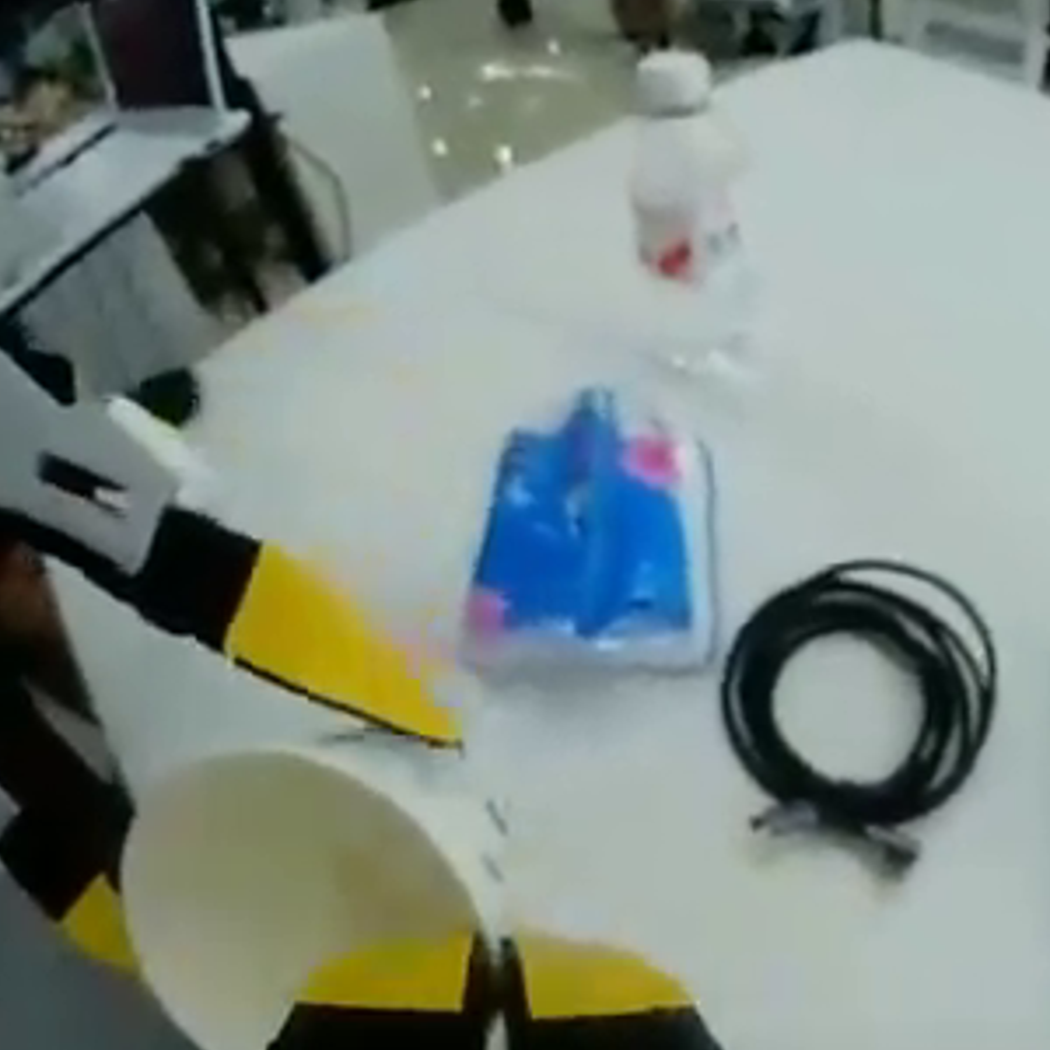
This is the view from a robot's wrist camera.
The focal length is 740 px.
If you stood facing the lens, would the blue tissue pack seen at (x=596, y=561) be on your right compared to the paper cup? no
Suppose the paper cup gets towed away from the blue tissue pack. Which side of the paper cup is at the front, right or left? left
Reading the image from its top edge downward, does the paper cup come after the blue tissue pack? yes
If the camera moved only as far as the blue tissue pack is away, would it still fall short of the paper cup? no
